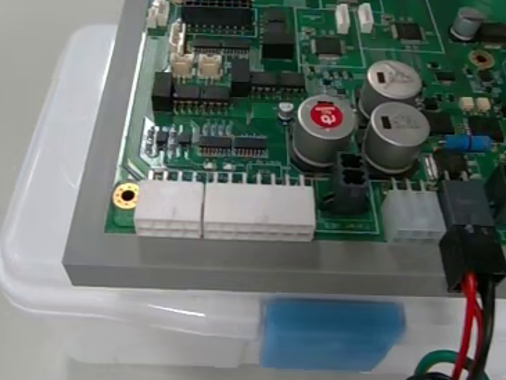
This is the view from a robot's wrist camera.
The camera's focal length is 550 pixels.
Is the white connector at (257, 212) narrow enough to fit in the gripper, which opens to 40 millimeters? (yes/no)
yes
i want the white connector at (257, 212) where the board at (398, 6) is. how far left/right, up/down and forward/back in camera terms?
right: 61 millimeters / up: 80 millimeters / forward: 77 millimeters
